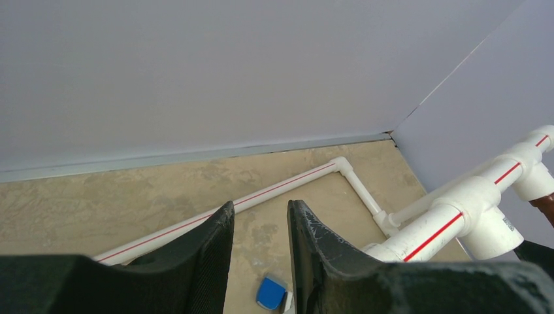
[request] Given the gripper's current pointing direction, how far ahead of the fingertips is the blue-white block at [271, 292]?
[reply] 0.078 m
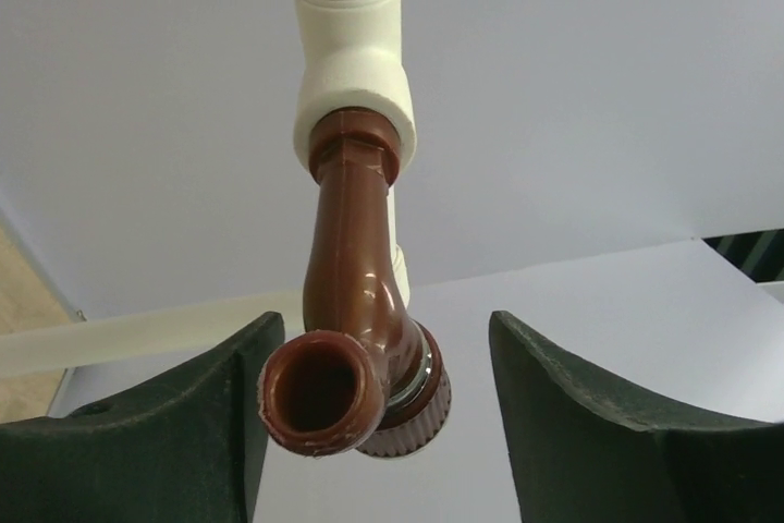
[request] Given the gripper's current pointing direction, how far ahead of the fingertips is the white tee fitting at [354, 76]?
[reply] 0.045 m
